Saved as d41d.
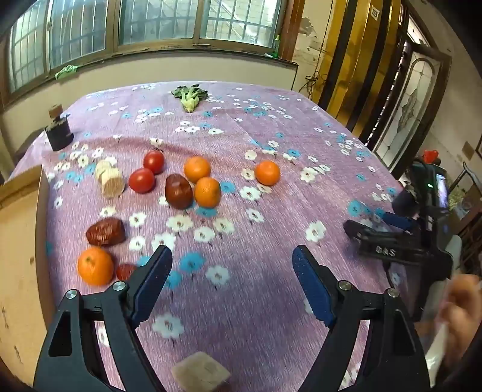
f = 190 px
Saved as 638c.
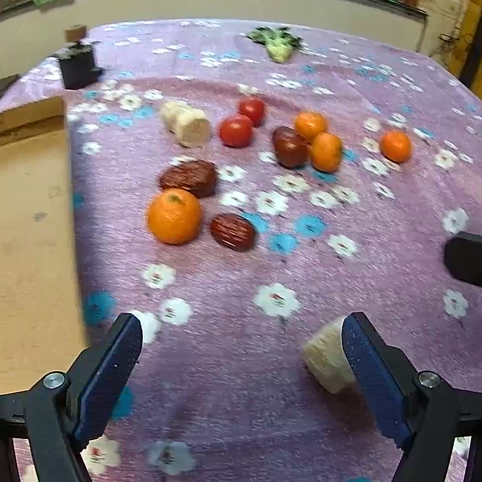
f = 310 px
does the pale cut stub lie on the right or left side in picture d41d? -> left
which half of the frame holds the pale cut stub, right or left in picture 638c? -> right
